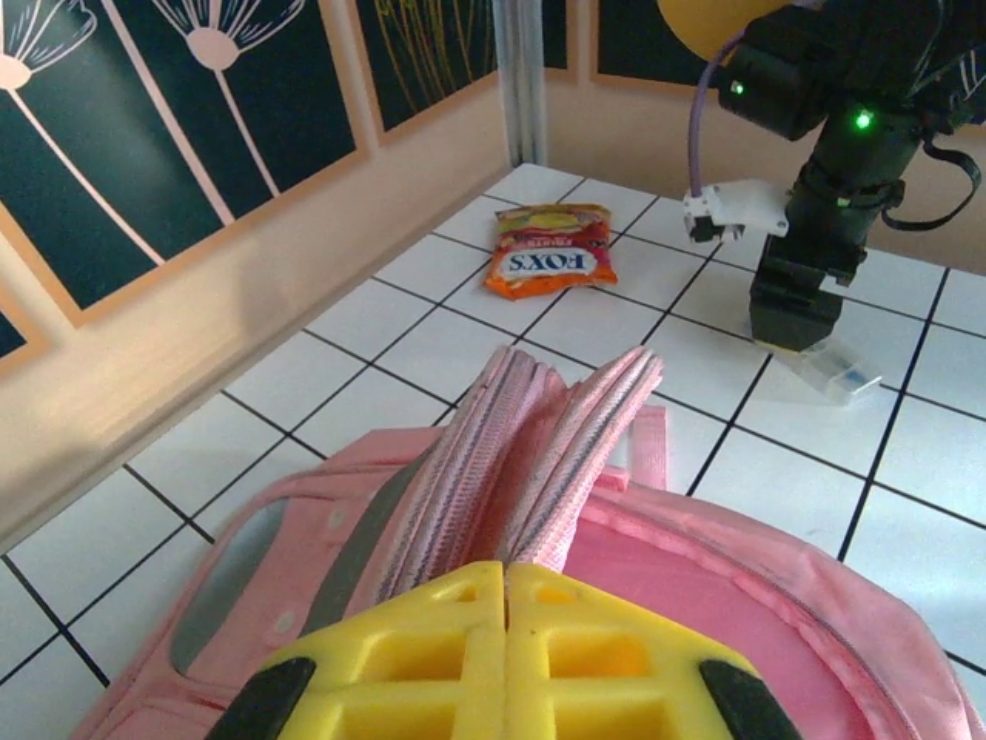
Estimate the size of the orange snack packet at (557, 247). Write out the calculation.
Physical size ≈ 11.7 cm
Edge pixels: (495, 255), (608, 242)
Size in the image = √((608 - 495)² + (255 - 242)²) = 114 px
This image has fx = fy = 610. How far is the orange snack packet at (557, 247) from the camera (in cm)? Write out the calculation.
Distance from the camera = focal length · physical size / size in the image = 610 · 11.7 / 114 = 62.6 cm
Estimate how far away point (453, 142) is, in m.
0.75
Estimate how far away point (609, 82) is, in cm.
73.8
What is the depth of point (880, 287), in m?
0.57
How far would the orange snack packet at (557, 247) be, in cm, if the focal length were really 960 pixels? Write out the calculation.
Distance from the camera = focal length · physical size / size in the image = 960 · 11.7 / 114 = 98.5 cm
